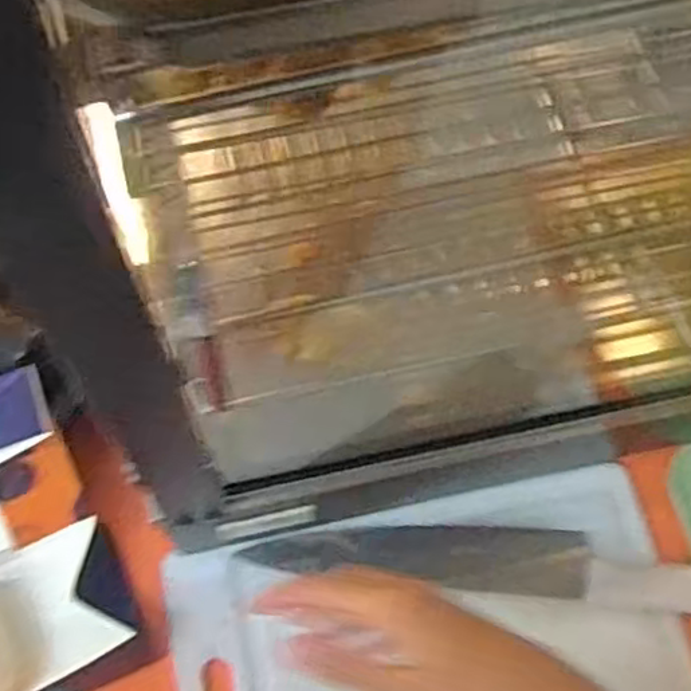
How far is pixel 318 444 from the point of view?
0.54m

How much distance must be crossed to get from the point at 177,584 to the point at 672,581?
0.34 meters

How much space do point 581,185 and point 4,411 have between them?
406 millimetres

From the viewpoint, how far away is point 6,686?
1.796 ft

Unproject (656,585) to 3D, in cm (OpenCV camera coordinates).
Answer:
(21.6, 16.7, 60.4)

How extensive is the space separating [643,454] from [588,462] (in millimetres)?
41

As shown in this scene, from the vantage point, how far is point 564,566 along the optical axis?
0.60 metres

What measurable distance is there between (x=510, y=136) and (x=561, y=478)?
9.82 inches

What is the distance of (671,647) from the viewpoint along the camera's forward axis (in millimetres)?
589

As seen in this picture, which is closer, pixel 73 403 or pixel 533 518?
pixel 73 403

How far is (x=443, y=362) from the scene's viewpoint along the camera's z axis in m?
0.57

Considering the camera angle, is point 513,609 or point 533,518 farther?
point 533,518

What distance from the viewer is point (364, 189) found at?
0.61 metres

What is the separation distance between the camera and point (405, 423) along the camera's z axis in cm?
56.9

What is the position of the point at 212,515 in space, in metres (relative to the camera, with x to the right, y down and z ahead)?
(-0.080, 0.102, 0.514)

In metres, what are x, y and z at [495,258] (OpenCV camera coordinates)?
(0.098, -0.056, 0.578)

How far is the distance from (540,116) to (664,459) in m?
0.27

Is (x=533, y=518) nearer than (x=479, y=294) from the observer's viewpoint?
No

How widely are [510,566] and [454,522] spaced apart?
0.171 feet

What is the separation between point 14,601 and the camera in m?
0.57

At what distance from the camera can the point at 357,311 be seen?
53.3 centimetres
